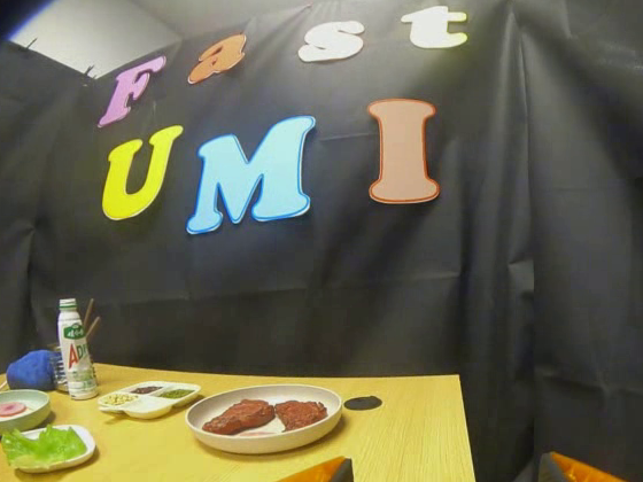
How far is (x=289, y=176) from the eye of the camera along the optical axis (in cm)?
75.9

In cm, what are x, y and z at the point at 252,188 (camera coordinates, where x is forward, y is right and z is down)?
(77.6, -15.0, -12.6)

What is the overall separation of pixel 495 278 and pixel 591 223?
0.202 m

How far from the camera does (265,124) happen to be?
82.1cm

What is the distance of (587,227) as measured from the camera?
0.498 meters

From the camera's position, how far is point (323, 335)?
0.671 metres

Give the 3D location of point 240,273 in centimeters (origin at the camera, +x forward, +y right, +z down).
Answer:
(75.3, -16.6, 6.8)

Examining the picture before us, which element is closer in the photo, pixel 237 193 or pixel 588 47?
pixel 588 47

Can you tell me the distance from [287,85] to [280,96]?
40 mm

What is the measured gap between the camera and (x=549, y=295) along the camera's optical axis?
0.534 metres

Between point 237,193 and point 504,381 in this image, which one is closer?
point 504,381

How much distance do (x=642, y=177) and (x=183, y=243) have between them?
91.7cm

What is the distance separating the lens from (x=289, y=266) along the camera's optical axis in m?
0.719

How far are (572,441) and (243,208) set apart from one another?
0.798 m

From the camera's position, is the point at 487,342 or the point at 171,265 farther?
the point at 171,265

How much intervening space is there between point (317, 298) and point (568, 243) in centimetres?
45.7

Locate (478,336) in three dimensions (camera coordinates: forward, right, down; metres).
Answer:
(0.580, 0.264, 0.186)

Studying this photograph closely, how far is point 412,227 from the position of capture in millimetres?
661

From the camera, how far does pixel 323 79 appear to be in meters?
0.807

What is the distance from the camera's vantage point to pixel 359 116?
2.455 feet

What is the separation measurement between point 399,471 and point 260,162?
27.68 inches
